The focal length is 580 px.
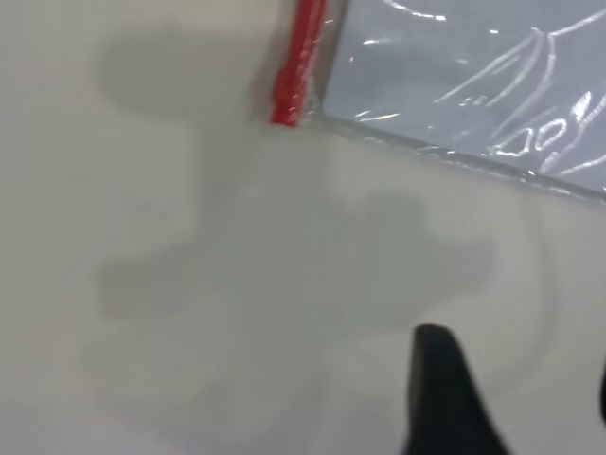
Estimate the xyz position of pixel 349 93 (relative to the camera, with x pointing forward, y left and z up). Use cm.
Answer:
(20.9, -1.5, 5.1)

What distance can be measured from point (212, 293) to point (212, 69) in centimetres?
8.2

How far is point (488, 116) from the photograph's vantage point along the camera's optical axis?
8.61 inches

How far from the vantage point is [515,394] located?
250mm

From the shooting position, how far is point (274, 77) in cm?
20.5

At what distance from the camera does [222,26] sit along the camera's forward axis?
19.8cm

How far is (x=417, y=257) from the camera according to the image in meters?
0.229

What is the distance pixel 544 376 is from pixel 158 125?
0.188 meters

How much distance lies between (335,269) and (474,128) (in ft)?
0.246

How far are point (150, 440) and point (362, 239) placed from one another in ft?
0.382

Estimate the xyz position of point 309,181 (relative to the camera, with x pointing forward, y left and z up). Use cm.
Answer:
(21.6, 0.0, 2.0)

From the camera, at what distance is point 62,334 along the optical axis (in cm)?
21.8

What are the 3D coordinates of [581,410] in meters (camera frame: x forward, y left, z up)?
(0.256, -0.119, -0.077)

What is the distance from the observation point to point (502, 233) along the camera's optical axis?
23.2 cm

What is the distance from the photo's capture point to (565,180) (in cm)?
23.0

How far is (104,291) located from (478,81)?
158 millimetres

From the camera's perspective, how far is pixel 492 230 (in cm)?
23.1

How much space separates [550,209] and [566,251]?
0.020 meters
